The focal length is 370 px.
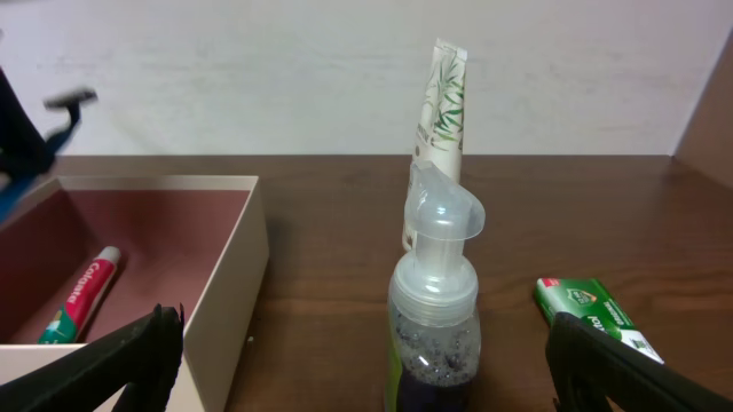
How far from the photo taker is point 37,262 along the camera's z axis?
31.9 cm

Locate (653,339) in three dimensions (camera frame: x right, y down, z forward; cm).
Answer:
(23.8, 11.1, 30.1)

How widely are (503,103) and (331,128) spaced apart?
0.27 metres

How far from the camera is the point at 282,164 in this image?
23.15 inches

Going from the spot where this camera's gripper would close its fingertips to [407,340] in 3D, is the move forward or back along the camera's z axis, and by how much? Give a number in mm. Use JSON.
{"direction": "forward", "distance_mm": 75}

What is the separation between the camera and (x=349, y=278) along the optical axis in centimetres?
36.3

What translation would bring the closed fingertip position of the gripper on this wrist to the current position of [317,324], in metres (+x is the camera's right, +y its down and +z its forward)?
(-0.038, 0.067, 0.218)

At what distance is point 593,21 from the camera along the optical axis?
0.52 m

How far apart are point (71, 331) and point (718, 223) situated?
683 mm

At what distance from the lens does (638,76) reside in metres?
0.56

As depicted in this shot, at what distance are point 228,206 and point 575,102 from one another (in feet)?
1.77

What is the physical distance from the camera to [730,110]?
53.4 cm

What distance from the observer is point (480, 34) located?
0.53 m

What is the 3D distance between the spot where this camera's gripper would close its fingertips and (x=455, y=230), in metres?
0.07

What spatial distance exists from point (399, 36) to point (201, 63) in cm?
29.0

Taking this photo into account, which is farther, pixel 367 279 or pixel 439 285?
pixel 367 279

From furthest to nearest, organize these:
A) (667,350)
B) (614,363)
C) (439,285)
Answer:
(667,350)
(439,285)
(614,363)

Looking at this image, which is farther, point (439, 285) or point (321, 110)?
point (321, 110)

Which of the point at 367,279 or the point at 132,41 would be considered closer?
the point at 367,279

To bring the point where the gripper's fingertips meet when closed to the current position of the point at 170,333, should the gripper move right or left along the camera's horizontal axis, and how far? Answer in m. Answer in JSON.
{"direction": "left", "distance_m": 0.047}

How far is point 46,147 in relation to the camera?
0.24 meters

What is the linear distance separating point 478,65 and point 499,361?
42.6 centimetres

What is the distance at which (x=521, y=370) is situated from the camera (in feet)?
0.91

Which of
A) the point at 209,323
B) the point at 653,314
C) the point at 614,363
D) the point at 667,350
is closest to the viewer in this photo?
the point at 614,363

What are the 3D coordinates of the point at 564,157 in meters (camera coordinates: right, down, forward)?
(0.335, -0.078, 0.616)

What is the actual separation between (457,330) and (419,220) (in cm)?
5.3

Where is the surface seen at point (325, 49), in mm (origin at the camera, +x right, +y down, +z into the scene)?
(-53, -222, 533)
